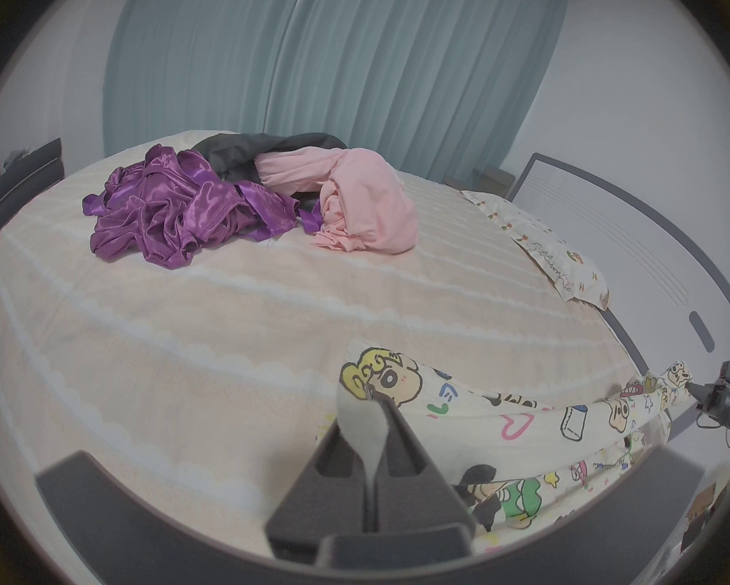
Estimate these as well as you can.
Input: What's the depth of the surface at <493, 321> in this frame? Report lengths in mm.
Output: 250 millimetres
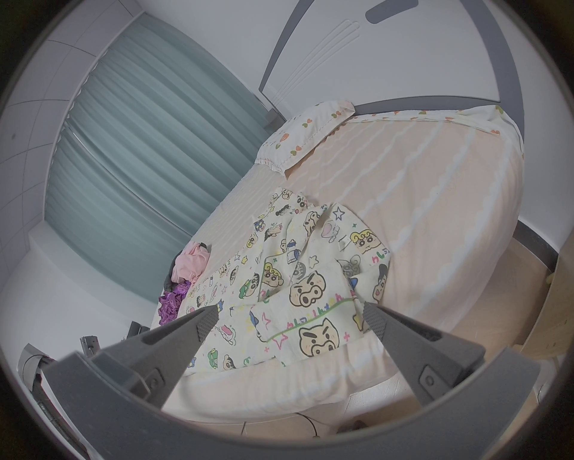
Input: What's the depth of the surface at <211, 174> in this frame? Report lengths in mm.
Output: 1491 millimetres
